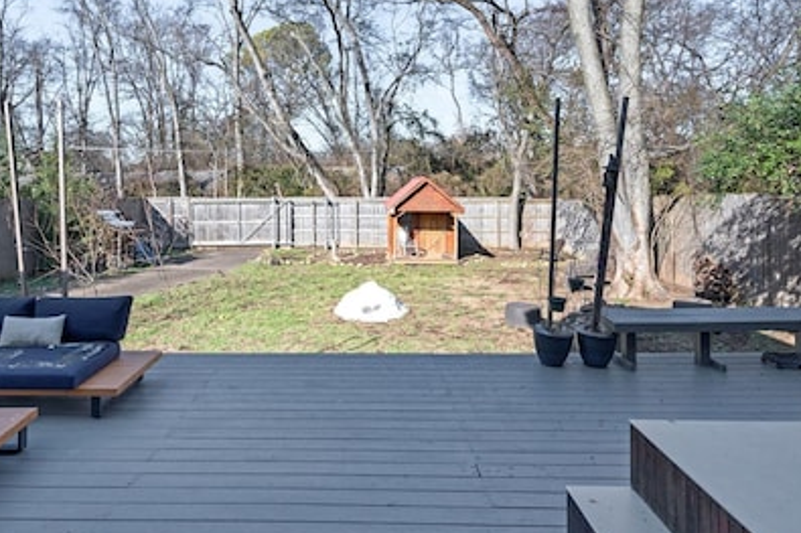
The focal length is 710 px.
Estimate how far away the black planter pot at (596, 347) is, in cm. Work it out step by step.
Edges: (577, 343), (617, 343)
Physical size ~ 30.3 cm
Size in the image = 617 - 577 = 40 px
Distance = focal length * physical size / size in the image = 710 * 30.3 / 40 = 537.8 cm
